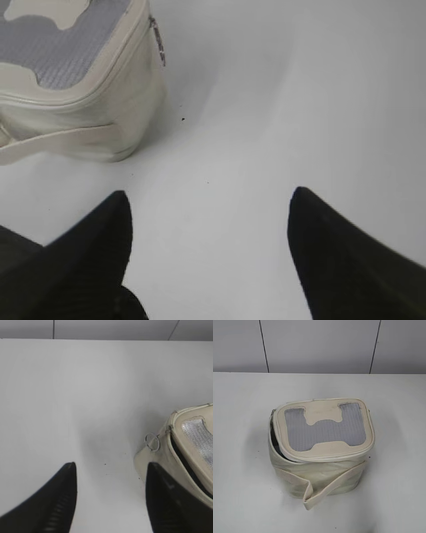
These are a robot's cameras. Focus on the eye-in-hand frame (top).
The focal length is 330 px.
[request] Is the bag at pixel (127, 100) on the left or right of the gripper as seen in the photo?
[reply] Left
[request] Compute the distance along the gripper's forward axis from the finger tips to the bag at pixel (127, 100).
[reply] Around 7.4 inches
